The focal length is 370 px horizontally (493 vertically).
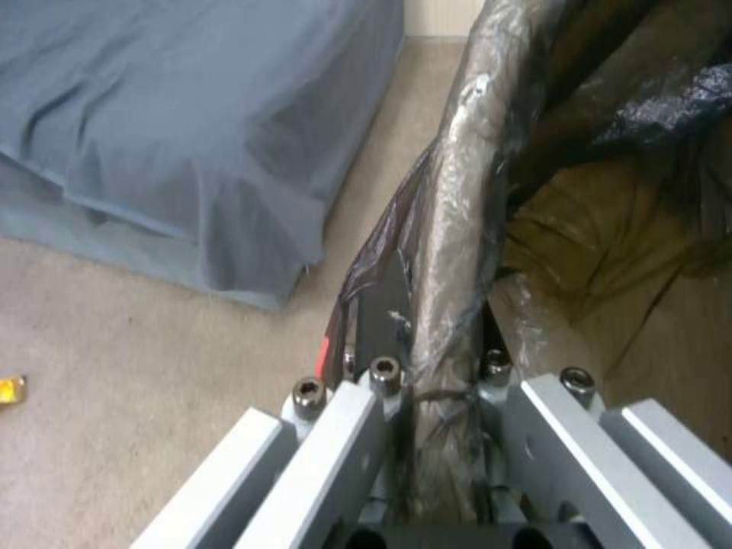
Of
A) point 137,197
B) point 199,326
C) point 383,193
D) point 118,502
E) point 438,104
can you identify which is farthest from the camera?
point 438,104

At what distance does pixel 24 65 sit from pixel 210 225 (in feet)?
1.533

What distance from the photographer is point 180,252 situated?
631 millimetres

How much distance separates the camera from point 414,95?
92.9cm

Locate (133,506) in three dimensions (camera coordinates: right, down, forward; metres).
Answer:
(-0.329, 0.241, 0.523)

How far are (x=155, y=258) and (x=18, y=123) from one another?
9.51 inches

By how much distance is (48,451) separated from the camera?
0.593 metres

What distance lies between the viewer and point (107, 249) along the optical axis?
0.741 m

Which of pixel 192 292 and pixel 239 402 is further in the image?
pixel 192 292

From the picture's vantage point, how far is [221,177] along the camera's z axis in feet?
1.380

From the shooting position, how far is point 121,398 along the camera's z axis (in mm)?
621

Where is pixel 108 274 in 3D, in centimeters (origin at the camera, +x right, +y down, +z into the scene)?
(-54.6, -0.8, 78.3)

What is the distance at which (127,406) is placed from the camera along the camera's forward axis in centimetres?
61.0

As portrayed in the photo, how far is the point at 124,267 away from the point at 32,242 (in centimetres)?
32.8

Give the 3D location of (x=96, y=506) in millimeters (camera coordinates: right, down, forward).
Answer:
(-388, 245, 532)

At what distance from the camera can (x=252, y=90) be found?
0.460 m

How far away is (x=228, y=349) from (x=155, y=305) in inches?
7.83

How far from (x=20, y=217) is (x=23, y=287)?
4.50 inches

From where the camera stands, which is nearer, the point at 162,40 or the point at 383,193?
the point at 162,40

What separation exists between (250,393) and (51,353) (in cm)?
43.4

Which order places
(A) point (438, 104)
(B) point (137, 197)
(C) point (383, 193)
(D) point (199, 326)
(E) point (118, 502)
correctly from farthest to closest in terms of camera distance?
(A) point (438, 104) → (C) point (383, 193) → (D) point (199, 326) → (E) point (118, 502) → (B) point (137, 197)

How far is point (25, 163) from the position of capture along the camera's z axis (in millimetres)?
482

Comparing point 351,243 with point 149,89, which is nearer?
point 149,89
